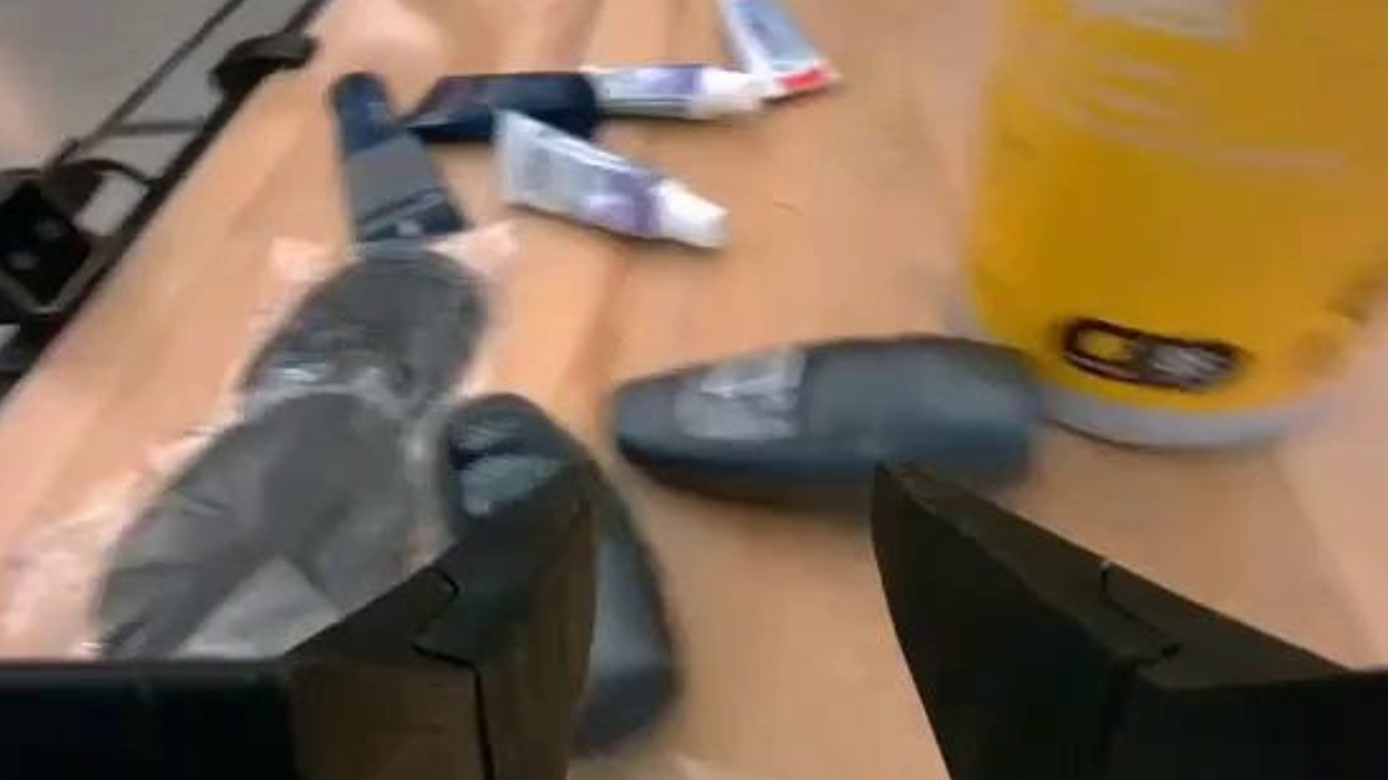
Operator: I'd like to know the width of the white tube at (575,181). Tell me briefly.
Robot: Somewhere near 2.7 cm.
